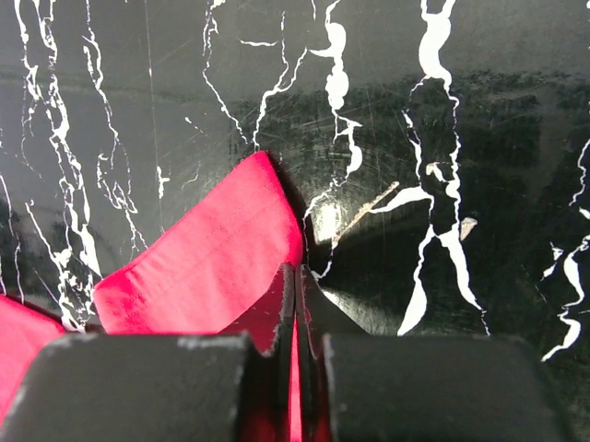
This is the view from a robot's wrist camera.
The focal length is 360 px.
Question: Is pixel (476, 135) or is pixel (182, 298) the farther one from the camera? Return JSON.
Answer: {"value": "pixel (182, 298)"}

Question: Is pixel (379, 208) or is pixel (20, 175) the farther one from the camera? Return JSON.
Answer: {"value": "pixel (20, 175)"}

Question: Is pixel (308, 338) or is pixel (317, 29) the farther one from the camera? Return JSON.
Answer: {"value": "pixel (317, 29)"}

Question: Pixel (317, 153) is how far from the camera? I need it in m. Return JSON.
Answer: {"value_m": 0.139}

